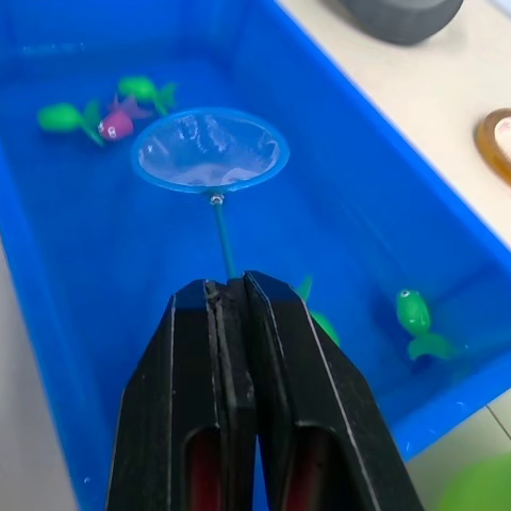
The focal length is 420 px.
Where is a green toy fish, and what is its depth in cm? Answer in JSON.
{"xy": [412, 309], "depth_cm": 21.1}
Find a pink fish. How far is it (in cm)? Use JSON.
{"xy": [116, 125], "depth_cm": 24.8}
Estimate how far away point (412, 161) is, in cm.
20.8
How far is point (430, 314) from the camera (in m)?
0.218
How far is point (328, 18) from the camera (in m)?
0.437
